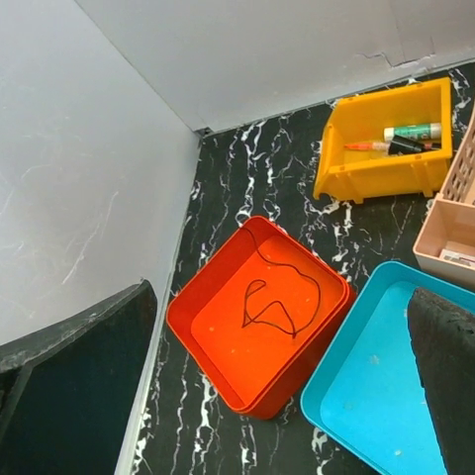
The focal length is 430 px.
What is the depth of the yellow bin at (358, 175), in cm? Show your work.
True size ≈ 13.2 cm
Edges: (377, 92), (386, 195)
Size in the image = √((386 - 377)² + (195 - 92)²) = 103 px
Depth = focal length × true size / size in the image = 430 × 13.2 / 103 = 55.1 cm
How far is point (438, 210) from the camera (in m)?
0.435
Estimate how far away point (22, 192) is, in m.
0.495
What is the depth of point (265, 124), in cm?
73.0
